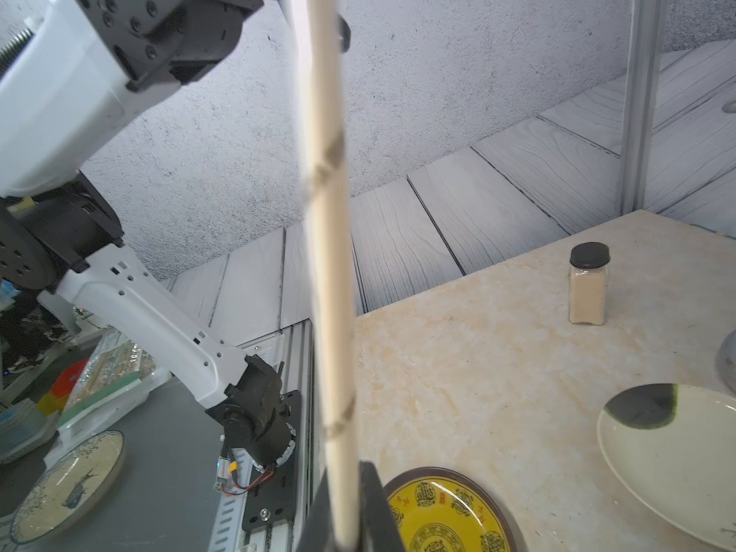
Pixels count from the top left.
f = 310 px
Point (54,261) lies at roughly 26.2 cm from the camera.
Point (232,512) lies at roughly 38.3 cm from the camera.
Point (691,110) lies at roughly 53.6 cm from the camera.
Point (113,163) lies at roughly 51.4 cm from the camera.
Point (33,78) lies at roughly 19.5 cm from the camera.
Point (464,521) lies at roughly 30.7 cm from the camera.
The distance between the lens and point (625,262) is 53.7 cm.
